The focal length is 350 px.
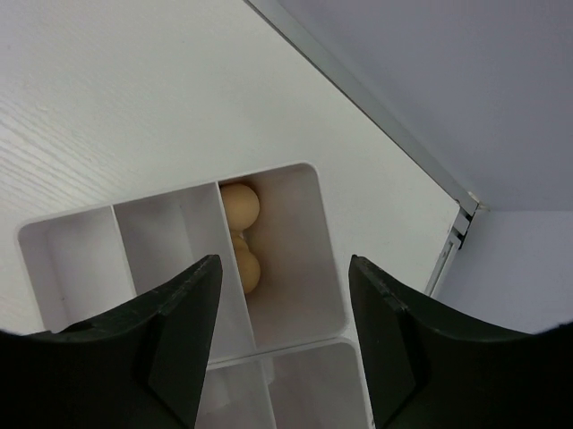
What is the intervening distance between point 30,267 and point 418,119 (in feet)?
1.221

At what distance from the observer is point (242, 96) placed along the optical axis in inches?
11.85

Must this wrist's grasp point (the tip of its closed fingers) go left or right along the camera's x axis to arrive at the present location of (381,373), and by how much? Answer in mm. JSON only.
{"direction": "right", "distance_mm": 27}

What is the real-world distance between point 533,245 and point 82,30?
0.485 m

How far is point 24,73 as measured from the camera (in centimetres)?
23.3

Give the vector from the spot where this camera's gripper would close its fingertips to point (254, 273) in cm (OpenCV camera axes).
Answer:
(-2.0, 2.2, 10.0)

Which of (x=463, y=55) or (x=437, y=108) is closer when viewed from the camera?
(x=463, y=55)

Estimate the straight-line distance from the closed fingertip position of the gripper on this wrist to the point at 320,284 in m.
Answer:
0.059

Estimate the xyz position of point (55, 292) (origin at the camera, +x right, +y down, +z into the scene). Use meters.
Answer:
(-0.150, 0.052, 0.229)

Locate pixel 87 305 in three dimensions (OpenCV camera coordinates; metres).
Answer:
(-0.139, 0.065, 0.248)

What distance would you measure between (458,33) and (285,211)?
20.2 centimetres

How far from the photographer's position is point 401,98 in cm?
37.3

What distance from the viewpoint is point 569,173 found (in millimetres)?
340

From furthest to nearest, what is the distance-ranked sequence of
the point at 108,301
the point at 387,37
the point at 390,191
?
the point at 390,191, the point at 387,37, the point at 108,301

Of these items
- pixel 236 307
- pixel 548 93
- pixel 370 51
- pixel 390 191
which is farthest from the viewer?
pixel 390 191

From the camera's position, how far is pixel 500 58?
27.2 cm

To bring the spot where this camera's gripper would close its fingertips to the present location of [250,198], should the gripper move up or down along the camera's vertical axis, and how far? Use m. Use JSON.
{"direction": "up", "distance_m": 0.030}

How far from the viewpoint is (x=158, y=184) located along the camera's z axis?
10.69 inches

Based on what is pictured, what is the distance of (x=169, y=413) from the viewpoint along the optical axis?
3.35 inches

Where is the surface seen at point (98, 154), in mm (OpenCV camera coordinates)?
(-134, -43, 253)

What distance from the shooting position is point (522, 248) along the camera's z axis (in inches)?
16.04

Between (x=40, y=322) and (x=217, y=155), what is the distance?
6.61 inches

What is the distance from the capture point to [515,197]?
0.418 meters

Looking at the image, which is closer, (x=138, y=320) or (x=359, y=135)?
(x=138, y=320)

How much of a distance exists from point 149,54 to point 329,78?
0.553 ft

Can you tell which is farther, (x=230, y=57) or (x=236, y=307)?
(x=230, y=57)

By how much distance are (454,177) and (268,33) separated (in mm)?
287
